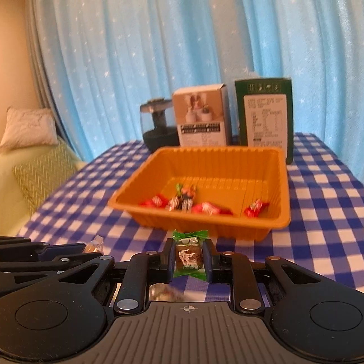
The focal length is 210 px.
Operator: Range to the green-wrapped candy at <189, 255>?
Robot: 12.7 cm
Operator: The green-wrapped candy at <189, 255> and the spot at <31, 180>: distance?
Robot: 129.6 cm
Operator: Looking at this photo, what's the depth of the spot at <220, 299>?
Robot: 21.9 cm
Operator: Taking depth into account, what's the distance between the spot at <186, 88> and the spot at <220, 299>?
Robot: 53.8 cm
